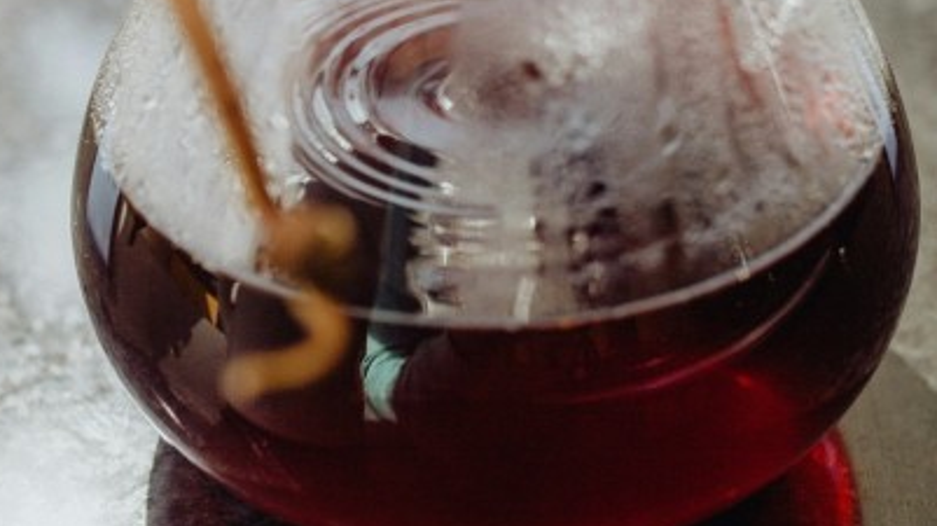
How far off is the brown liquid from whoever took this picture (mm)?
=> approx. 343 mm
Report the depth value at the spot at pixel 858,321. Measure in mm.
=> approx. 362 mm
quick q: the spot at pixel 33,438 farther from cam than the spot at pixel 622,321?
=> yep
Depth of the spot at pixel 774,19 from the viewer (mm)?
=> approx. 386 mm
